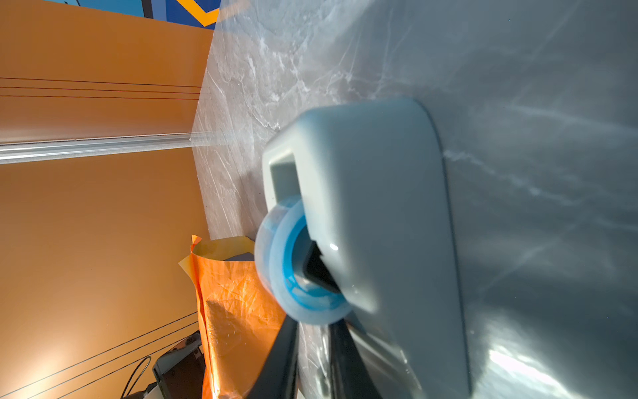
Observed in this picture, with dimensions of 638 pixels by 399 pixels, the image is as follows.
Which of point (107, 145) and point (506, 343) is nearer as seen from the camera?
point (506, 343)

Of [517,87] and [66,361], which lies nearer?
[517,87]

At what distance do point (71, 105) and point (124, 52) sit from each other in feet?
0.861

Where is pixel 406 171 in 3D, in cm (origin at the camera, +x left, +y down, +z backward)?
(-3.1, -0.7, -7.4)

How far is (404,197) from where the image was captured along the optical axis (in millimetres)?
73

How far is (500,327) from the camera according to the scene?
7.6 cm

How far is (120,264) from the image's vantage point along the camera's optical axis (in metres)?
0.757

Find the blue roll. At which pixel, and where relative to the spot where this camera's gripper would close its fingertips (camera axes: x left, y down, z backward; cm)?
(286,263), offset (0.9, -2.9, 2.0)

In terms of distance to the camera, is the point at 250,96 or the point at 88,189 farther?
the point at 88,189

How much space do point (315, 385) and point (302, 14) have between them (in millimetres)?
296

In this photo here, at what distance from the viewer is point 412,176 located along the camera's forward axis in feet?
0.246

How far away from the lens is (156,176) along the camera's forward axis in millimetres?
823

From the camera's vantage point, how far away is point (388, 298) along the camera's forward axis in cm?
7.0

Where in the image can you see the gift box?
(238, 257)

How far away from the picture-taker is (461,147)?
0.251ft

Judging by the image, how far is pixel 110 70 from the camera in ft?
1.327

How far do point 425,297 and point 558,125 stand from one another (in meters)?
0.058

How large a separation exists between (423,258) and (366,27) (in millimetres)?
95

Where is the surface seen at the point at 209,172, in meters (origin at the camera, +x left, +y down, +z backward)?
(0.270, -0.054, -0.586)
